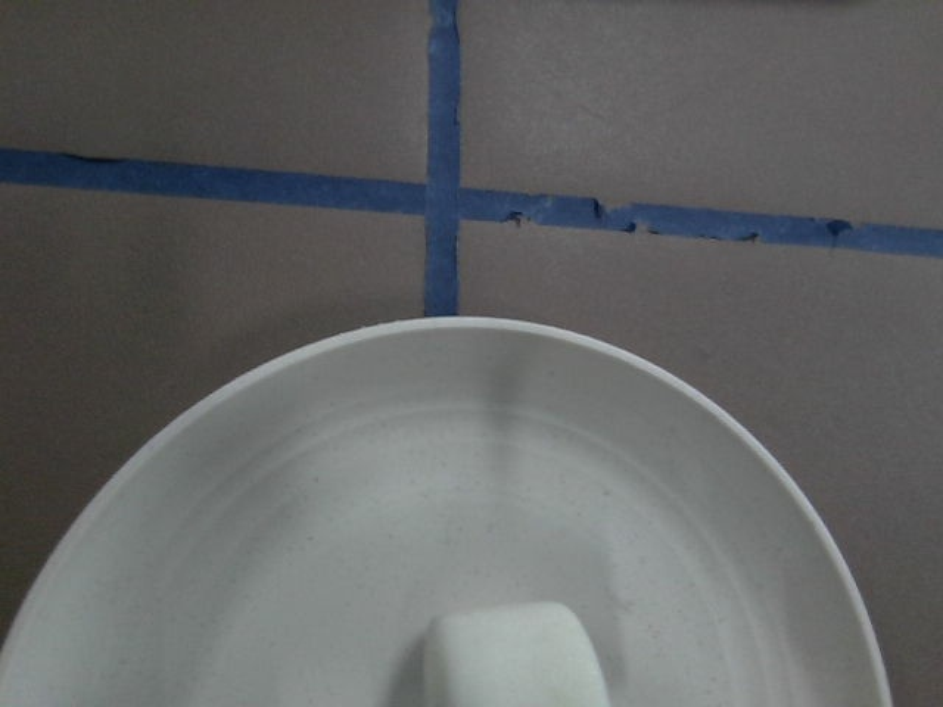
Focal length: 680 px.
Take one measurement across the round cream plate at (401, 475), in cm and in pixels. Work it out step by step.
Actual size ≈ 17.2 cm
Edge pixels: (84, 512), (814, 512)
Size in the image = 814 − 84 = 730 px
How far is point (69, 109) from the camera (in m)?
0.190
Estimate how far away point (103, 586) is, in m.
0.150
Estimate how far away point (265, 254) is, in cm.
19.1
